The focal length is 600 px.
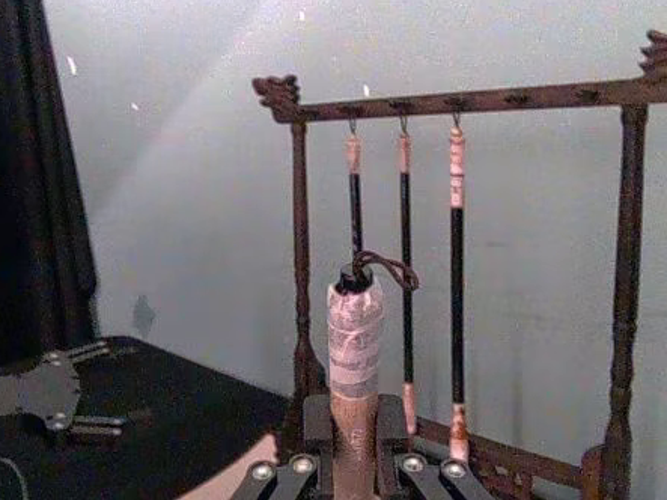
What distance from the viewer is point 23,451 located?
658 millimetres

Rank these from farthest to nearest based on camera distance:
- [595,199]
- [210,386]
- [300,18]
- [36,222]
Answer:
[36,222] > [210,386] > [300,18] > [595,199]

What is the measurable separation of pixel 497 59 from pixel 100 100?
2.217 ft

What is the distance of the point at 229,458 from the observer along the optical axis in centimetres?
61.4

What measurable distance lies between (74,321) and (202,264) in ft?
1.195

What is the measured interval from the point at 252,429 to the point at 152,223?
37.4 cm

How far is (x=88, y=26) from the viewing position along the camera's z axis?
905 mm

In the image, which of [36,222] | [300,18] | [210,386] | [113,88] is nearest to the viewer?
[300,18]

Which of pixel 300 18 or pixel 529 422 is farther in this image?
pixel 300 18

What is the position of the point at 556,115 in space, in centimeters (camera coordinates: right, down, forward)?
(17.3, -10.5, 45.6)

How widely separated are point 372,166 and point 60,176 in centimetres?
65.8

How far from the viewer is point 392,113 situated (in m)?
0.417

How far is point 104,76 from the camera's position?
0.901 metres

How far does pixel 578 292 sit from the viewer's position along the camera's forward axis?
1.557ft

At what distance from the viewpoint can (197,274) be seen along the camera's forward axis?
0.838 metres

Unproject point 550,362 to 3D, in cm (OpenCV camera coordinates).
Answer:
(18.2, 9.4, 50.4)

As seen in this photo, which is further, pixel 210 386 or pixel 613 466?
pixel 210 386

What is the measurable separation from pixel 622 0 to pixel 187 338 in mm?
708

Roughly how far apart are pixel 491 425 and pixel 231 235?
395 millimetres

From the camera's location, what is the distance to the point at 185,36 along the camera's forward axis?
2.452 ft

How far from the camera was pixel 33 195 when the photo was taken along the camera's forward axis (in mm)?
986

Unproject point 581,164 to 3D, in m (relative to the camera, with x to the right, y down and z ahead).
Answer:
(0.190, -0.065, 0.452)

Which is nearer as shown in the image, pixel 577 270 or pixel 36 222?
pixel 577 270
